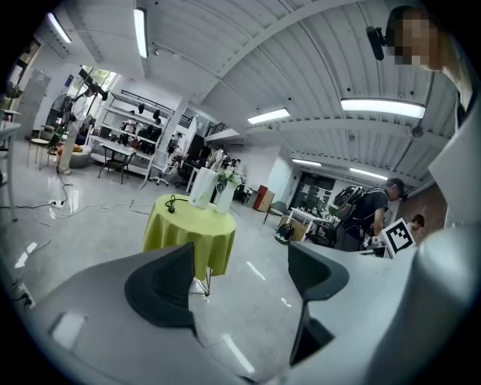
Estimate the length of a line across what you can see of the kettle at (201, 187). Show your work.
True span ≈ 13.3 cm
Endpoints: (193, 184), (212, 192)
Apparent span = √((212 - 193)² + (192 - 184)²) = 21 px
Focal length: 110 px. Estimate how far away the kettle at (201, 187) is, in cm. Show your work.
Depth = focal length · true span / apparent span = 110 · 13.3 / 21 = 69.7 cm
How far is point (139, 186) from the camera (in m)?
1.95
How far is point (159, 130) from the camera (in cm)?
221.6
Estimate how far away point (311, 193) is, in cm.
480.7
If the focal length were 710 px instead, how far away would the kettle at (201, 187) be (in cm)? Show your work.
Depth = focal length · true span / apparent span = 710 · 13.3 / 21 = 449.7 cm
